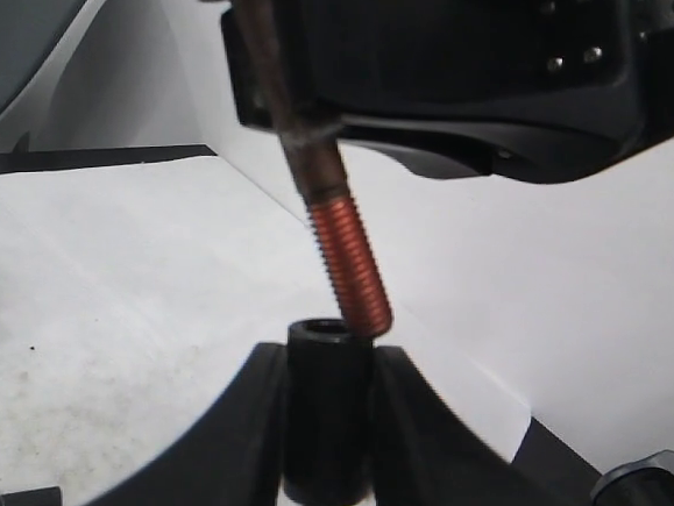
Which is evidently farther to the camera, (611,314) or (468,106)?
(611,314)

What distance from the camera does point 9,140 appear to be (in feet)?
2.616

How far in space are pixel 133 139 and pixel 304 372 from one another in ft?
3.261

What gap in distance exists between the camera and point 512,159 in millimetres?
135

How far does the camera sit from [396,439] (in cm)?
8.9

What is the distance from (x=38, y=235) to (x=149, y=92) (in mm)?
472

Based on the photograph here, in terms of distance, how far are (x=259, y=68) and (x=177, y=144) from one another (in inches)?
36.11

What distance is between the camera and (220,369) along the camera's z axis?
541 millimetres

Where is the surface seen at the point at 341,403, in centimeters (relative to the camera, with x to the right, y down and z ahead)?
(0.1, 2.7, 10.6)

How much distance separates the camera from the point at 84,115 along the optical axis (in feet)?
3.463

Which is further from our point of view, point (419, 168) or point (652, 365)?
point (652, 365)

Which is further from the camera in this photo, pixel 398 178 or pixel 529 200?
pixel 398 178

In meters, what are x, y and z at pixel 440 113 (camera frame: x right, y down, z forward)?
(0.017, -0.024, 0.096)

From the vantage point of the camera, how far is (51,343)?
47.1 cm

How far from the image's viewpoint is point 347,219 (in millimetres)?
96

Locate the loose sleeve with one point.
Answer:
(30, 504)

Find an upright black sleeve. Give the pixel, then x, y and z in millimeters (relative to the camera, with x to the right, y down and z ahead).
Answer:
[327, 423], at (-2, 31, 106)

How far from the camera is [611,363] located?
69.0 cm

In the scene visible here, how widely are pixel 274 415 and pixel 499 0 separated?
0.085 m
